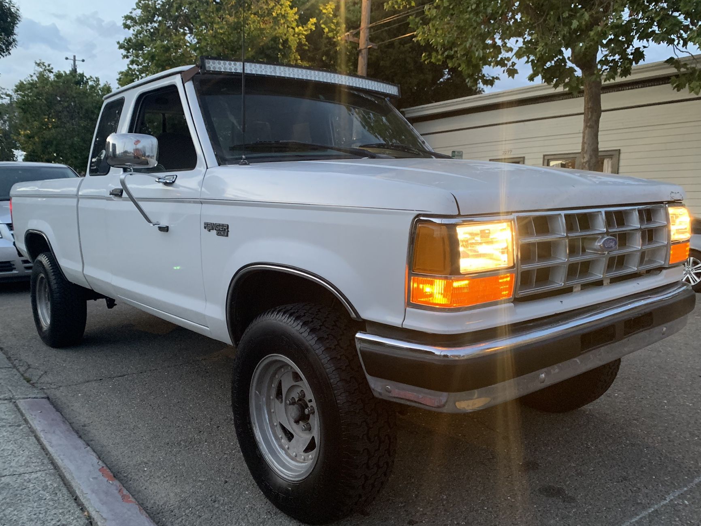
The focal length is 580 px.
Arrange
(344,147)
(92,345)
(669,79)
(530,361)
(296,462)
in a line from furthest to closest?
1. (669,79)
2. (92,345)
3. (344,147)
4. (296,462)
5. (530,361)

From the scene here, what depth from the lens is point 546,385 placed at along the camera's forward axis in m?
2.11

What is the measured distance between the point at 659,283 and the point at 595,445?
0.98 m

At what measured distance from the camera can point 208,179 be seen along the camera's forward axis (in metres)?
2.91

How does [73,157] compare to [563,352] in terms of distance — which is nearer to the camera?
[563,352]

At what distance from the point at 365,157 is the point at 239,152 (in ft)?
2.27

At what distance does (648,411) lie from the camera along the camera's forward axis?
364 cm

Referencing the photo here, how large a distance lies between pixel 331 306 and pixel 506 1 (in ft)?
32.1

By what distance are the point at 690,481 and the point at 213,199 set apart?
265cm

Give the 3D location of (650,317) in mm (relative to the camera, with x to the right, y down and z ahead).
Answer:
(1325, 238, 2571)

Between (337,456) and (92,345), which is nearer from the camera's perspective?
(337,456)

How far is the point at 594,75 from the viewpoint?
9948 millimetres

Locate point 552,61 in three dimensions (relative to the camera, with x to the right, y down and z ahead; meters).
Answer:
(3.70, -3.68, 10.58)

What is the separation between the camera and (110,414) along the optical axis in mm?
3637

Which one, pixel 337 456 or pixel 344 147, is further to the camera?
pixel 344 147

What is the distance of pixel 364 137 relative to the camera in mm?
3593

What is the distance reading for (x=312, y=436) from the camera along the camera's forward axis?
2.50 metres

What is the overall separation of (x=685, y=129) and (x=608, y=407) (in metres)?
10.6

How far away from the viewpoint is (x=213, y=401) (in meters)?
3.85

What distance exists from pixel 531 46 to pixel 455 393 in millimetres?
9939

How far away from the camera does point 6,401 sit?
3.68m

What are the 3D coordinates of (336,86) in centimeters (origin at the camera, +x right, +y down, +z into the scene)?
(-9, -116, 377)

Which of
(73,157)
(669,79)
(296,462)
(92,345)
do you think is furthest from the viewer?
(73,157)
